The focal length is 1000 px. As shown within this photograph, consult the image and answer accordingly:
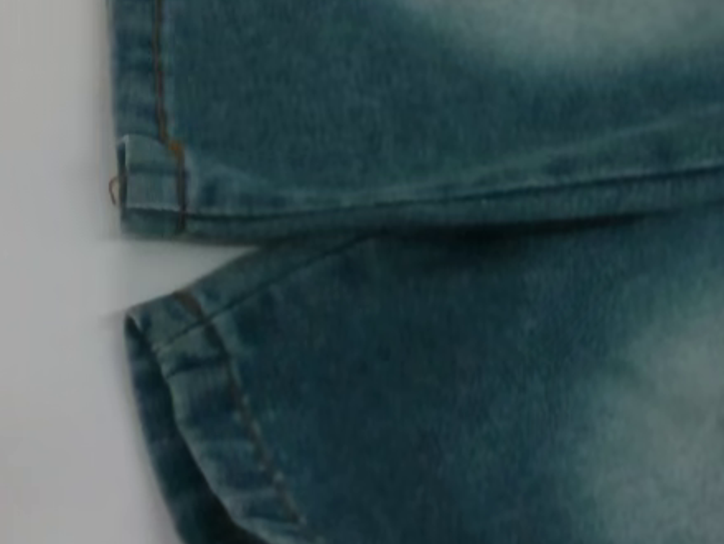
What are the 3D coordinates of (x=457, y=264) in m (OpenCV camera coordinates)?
(0.025, -0.002, 0.261)

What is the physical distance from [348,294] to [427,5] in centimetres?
9.8

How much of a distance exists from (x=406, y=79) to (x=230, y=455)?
0.118 metres

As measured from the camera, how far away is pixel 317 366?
25.0 cm

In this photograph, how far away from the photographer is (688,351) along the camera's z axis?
25.7 centimetres

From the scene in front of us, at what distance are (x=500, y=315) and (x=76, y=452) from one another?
0.363ft

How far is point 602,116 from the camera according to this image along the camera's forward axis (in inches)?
11.22

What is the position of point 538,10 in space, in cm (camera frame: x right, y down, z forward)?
(5.2, -7.8, 30.1)

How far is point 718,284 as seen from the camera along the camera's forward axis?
10.37 inches

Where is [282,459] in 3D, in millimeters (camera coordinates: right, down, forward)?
(-19, 45, 243)

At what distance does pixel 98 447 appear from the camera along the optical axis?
24.6 cm

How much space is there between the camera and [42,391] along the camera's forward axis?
9.82 inches

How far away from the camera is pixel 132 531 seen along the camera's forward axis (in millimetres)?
239

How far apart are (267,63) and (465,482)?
130 mm

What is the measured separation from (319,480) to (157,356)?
0.049 meters

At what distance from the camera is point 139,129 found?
274 millimetres

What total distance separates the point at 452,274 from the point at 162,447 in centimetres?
8.5

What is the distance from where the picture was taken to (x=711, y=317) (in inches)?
10.26
